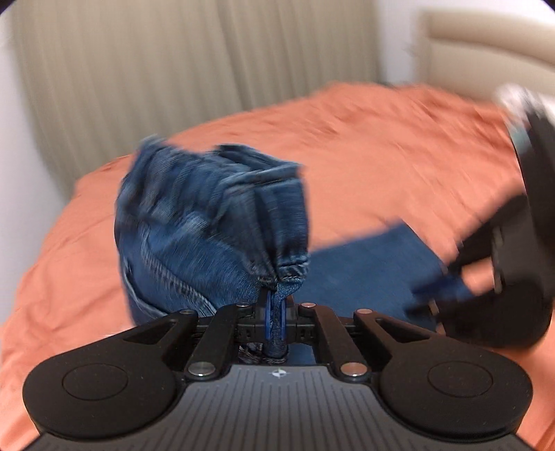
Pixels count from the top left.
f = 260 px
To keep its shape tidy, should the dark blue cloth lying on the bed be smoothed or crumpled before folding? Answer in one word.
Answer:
Smoothed
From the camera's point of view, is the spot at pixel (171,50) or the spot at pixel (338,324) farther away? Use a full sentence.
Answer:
Out of the spot at pixel (338,324) and the spot at pixel (171,50), the one further from the camera is the spot at pixel (171,50).
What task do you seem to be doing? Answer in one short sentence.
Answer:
You seem to be handling or folding clothing on a bed.
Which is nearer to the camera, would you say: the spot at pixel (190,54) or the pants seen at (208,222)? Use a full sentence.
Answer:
Measured from the camera, the closer of the spot at pixel (190,54) and the pants seen at (208,222) is the pants seen at (208,222).
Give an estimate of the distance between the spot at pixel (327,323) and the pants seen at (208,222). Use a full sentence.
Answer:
Going straight from the spot at pixel (327,323) to the pants seen at (208,222) covers 7.8 cm.
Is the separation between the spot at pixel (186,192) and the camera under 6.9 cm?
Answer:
no
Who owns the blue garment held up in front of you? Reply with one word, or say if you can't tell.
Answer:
Unknown
